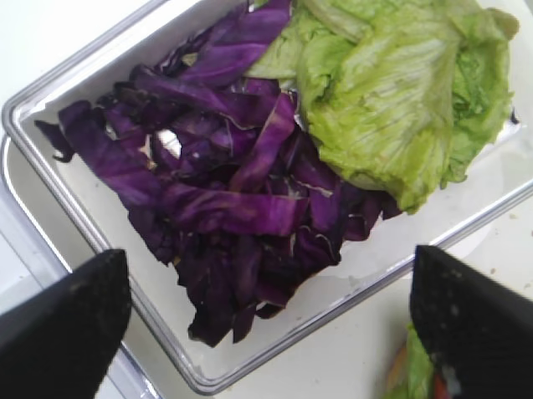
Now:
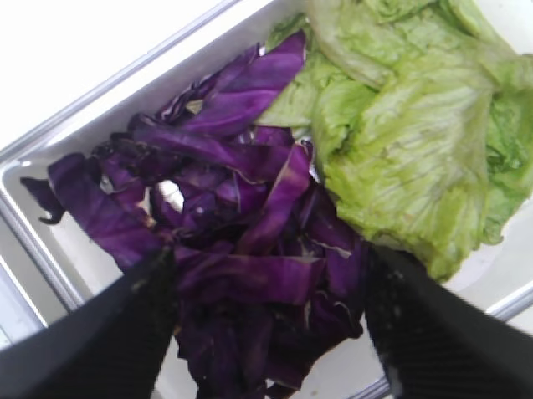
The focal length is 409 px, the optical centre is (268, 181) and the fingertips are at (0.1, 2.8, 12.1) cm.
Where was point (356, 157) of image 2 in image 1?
[337, 104]
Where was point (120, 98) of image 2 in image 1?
[122, 49]
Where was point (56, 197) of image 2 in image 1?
[66, 140]
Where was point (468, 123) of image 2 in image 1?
[437, 72]
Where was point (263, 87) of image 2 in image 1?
[253, 41]
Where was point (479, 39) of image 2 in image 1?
out of view
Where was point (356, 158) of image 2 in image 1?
[336, 105]
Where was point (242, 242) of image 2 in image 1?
[234, 180]
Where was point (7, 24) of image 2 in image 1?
out of view
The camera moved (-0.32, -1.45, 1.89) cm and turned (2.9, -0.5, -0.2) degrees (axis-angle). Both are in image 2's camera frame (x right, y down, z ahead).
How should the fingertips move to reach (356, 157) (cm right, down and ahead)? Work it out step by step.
Same point in image 1: (337, 104)
Lens distortion: small
Without the rotation = (337, 104) rotated by (-2.9, 0.5, 0.2) degrees = (340, 125)
Parallax in y = 125 − 157 = -32 px
Pixels from centre = 125 − 181 = -56 px
Depth = (focal length × move down − pixels from centre × move ahead) / parallax = (409 × (-1.45) − (-56) × 1.89) / (-32) = (-593.05 − (-105.84)) / (-32) = -487.21 / (-32) = 15.2 cm
Right of the camera = (x − centre x) × depth / focal length = (356 − 268) × 15.2 / 409 = 3.3 cm
Down from the camera = (y − centre y) × depth / focal length = (157 − 181) × 15.2 / 409 = -0.9 cm
Offset = (right, down, depth) − fingertips = (3.3, -0.9, 15.2) − (0.1, 2.8, 12.1) = (3.2, -3.7, 3.1) cm
If I closed now, would that point be between the fingertips? no
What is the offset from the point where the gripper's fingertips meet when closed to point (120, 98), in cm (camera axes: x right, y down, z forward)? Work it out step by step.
Same point in image 1: (122, 49)
Lens distortion: small
Without the rotation = (122, 49) rotated by (-2.9, 0.5, 0.2) degrees = (129, 71)
Parallax in y = 71 − 98 = -27 px
Pixels from centre = 71 − 181 = -110 px
Depth = (focal length × move down − pixels from centre × move ahead) / parallax = (409 × (-1.45) − (-110) × 1.89) / (-27) = (-593.05 − (-207.9)) / (-27) = -385.15 / (-27) = 14.3 cm
Right of the camera = (x − centre x) × depth / focal length = (120 − 268) × 14.3 / 409 = -5.2 cm
Down from the camera = (y − centre y) × depth / focal length = (98 − 181) × 14.3 / 409 = -2.9 cm
Offset = (right, down, depth) − fingertips = (-5.2, -2.9, 14.3) − (0.1, 2.8, 12.1) = (-5.3, -5.7, 2.2) cm
If I closed now, would that point be between the fingertips? no
